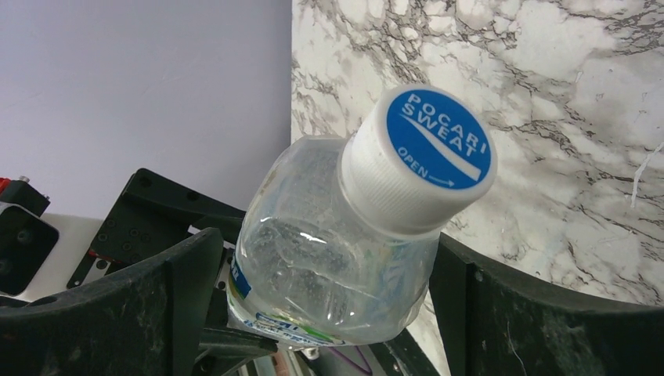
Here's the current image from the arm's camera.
[INFO] sideways move to the white-capped bottle: right by 0.5 inches
